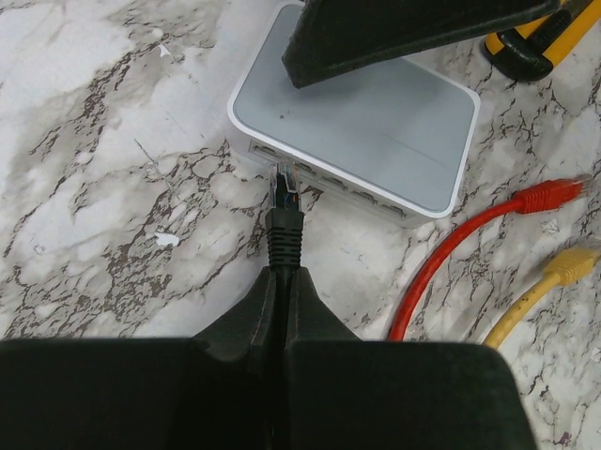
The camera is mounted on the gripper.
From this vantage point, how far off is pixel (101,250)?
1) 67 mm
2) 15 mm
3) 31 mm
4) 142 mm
4)
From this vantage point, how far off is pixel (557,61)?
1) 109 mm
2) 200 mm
2)
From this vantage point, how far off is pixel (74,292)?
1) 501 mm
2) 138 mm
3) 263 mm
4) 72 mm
2)
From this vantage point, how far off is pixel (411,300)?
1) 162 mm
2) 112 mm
1)
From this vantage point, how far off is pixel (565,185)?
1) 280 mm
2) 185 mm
2)
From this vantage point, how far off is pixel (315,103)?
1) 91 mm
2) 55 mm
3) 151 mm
3)
